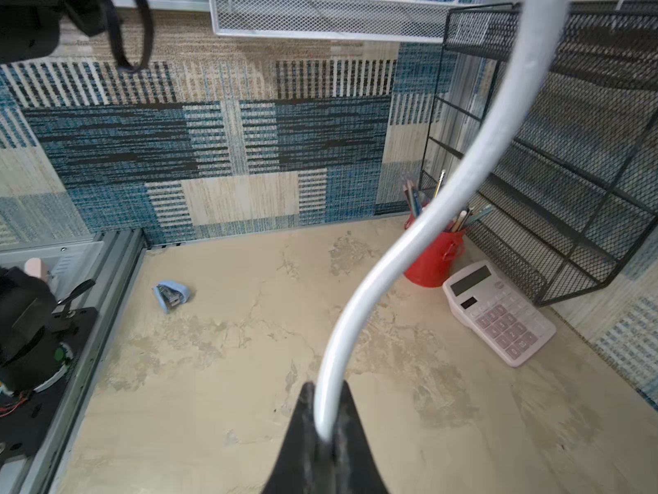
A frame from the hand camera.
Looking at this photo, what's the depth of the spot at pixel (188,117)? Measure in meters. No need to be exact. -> 0.53 m
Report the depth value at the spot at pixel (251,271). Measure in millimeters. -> 536 mm
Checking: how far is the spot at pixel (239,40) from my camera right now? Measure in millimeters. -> 480 mm
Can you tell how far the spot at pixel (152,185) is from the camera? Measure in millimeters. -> 581 mm
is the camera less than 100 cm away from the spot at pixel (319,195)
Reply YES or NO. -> YES
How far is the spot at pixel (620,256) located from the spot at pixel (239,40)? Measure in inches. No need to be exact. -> 26 in
